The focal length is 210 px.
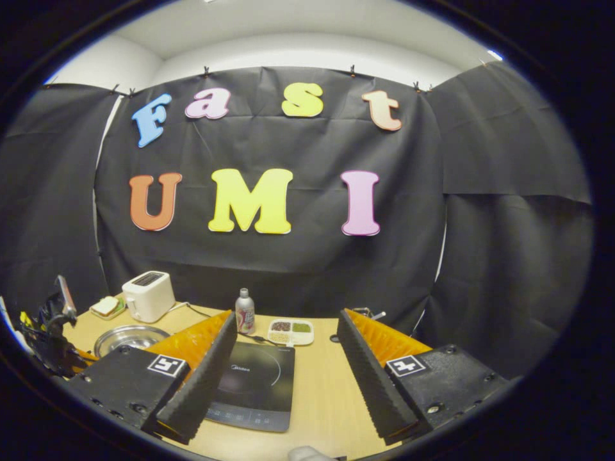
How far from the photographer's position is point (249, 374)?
376 millimetres

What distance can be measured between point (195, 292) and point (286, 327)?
0.464 m

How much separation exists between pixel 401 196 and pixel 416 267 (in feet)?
1.248

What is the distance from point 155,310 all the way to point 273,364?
0.501 meters

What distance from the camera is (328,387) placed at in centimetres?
38.2

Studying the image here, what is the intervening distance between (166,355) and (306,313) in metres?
0.876

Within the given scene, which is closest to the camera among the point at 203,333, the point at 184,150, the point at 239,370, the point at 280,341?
the point at 203,333

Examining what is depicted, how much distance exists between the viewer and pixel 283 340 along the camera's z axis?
1.931ft

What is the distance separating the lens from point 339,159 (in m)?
0.864

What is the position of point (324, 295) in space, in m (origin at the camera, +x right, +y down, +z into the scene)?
(0.079, 0.321, 0.865)

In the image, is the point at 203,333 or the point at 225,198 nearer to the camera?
the point at 203,333

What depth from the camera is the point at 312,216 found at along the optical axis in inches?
33.54

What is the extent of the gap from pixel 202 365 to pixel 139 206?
1.065 metres

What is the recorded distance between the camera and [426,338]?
0.794 metres

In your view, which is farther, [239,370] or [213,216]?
[213,216]

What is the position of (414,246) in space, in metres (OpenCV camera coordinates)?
(0.499, 0.078, 0.866)

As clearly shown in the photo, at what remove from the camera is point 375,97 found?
87.9 centimetres

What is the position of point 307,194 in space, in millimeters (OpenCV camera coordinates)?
(1, -168, 852)

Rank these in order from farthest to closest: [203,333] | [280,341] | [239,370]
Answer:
[280,341] → [239,370] → [203,333]

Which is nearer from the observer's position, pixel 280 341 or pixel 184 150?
pixel 280 341

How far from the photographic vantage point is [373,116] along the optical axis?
87.5 centimetres

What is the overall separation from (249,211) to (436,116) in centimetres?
120.5

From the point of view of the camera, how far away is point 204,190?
81.0 centimetres
